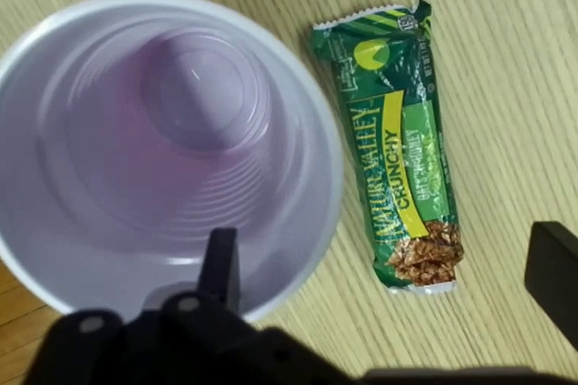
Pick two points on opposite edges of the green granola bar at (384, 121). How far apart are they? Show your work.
Real span: about 12.9 cm
Edge pixels: (369, 10), (407, 289)
Span in pixels = sqrt((407 - 369)^2 + (289 - 10)^2) = 282 px
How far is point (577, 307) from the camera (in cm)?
13.4
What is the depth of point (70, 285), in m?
0.16
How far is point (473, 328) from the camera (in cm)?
29.5
